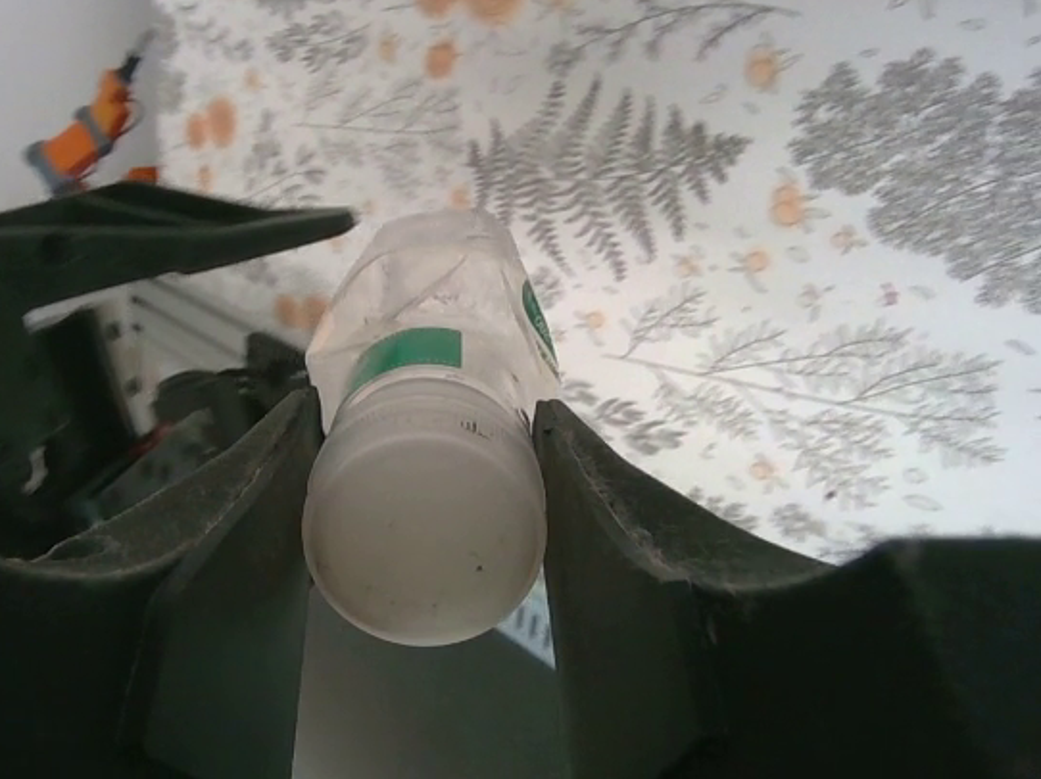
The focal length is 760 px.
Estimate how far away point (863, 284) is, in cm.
30.3
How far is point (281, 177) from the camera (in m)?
0.56
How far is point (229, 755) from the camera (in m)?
0.08
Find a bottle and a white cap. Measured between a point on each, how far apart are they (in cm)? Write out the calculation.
Bottle: pixel (433, 367), depth ≈ 14.0 cm
White cap: pixel (425, 513), depth ≈ 12.1 cm
Difference in the image plane ≈ 2.2 cm
Depth difference = 14.0 - 12.1 = 1.9 cm
Straight-line distance = √(difference in the image plane² + depth difference²) = √(2.2² + 1.9²) = 2.9 cm
